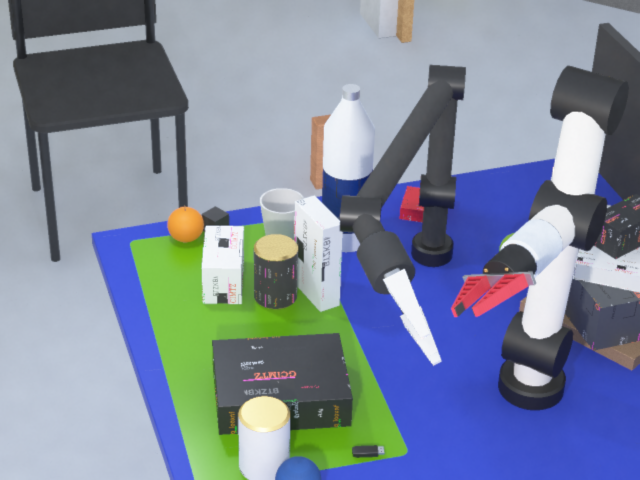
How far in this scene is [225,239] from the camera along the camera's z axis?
242.4 cm

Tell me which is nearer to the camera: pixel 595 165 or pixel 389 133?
pixel 595 165

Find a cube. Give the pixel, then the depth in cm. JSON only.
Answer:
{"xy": [215, 217], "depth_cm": 254.9}

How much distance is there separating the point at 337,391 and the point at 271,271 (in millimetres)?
289

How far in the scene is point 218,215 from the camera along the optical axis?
255.4cm

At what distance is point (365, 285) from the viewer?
2.455m

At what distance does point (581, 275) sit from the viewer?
2289 millimetres

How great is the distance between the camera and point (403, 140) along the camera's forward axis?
225.7 cm

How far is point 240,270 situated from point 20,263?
1843 mm

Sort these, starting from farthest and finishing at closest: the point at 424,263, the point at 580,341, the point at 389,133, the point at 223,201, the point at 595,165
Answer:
1. the point at 389,133
2. the point at 223,201
3. the point at 424,263
4. the point at 580,341
5. the point at 595,165

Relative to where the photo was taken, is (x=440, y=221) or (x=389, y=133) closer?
(x=440, y=221)

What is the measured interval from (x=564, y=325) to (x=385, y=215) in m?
0.445

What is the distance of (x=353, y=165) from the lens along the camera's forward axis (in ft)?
7.963

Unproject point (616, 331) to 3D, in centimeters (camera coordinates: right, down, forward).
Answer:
(47.8, 14.8, 227.8)

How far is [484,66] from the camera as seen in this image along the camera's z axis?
16.682 ft

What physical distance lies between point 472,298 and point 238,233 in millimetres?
687

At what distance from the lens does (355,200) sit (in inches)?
85.38

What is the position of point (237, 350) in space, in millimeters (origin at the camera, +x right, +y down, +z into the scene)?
(-129, 173, 2213)
